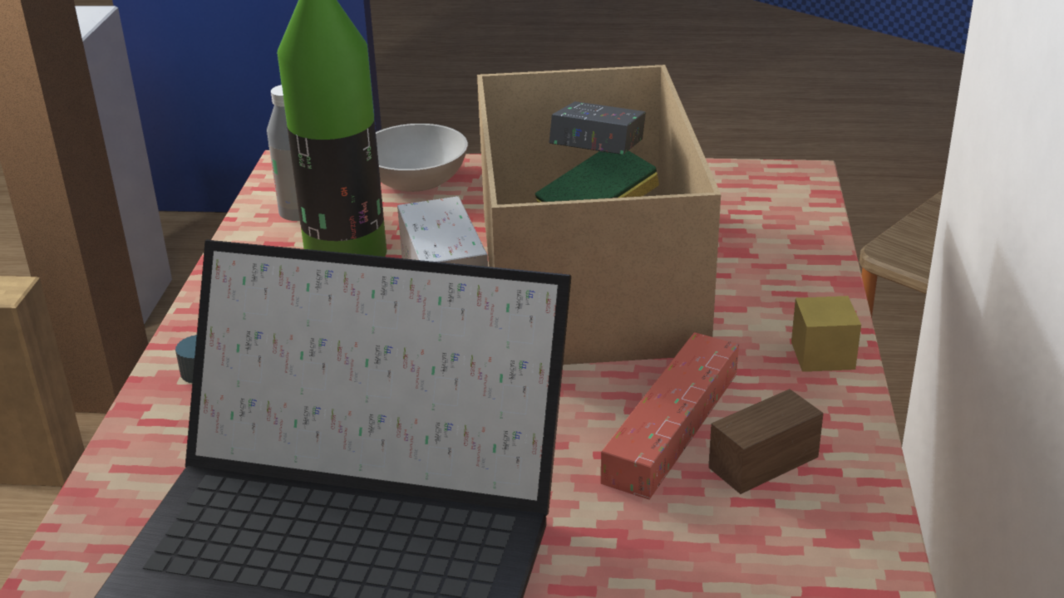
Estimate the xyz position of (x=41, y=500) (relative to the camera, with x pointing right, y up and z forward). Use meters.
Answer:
(-0.944, -0.388, 2.528)

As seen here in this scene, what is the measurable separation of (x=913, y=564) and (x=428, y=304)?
424 mm

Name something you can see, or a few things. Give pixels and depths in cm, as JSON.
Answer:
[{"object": "block", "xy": [765, 440], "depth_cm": 104.9}, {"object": "laptop", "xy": [359, 431], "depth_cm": 106.2}]

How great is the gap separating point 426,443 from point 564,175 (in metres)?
0.379

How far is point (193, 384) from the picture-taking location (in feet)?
3.583

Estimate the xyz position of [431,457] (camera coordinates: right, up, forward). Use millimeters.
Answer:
(-81, -127, 1050)

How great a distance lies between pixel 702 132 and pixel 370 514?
117.03 inches

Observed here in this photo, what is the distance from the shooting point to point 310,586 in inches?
38.20

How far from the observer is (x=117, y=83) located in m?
2.857

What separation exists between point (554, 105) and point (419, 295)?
425mm

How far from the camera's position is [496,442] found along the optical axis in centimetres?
103.9

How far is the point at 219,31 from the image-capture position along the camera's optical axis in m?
3.232

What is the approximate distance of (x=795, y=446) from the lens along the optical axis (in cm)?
107.6

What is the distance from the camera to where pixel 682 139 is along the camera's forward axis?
1.288 meters

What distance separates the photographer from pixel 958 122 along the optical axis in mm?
1522

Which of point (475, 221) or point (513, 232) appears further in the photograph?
point (475, 221)

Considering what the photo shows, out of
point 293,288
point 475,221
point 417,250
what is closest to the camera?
point 293,288
